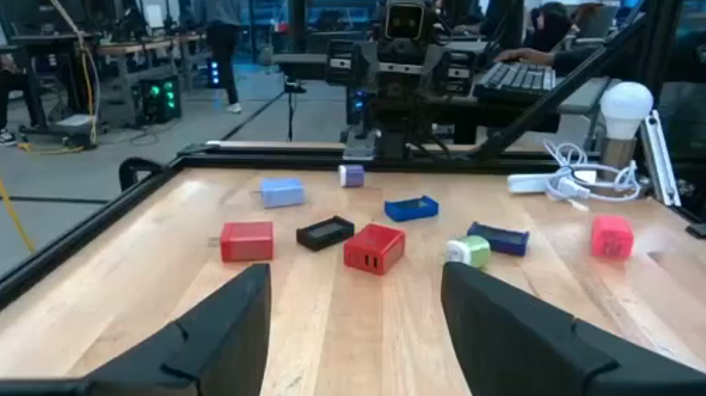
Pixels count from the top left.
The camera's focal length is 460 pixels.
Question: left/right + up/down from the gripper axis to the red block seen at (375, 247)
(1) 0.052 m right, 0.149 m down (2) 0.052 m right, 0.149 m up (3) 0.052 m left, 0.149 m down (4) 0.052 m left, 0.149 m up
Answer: (1)

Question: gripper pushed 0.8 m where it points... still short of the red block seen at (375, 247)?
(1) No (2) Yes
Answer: (1)

